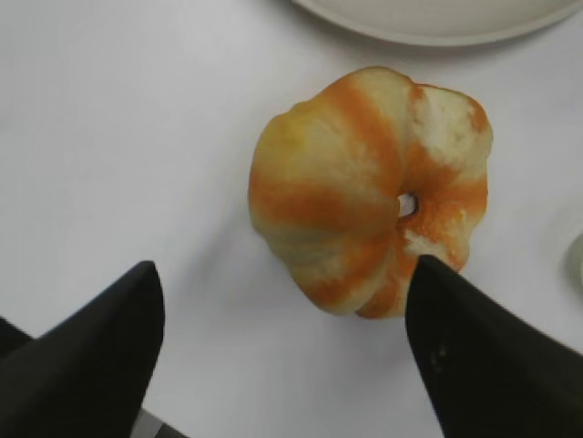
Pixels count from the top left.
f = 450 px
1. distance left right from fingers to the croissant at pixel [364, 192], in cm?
2.3 cm right, more or less.
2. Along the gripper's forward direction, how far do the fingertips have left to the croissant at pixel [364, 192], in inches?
0.8 in in the pointing direction.
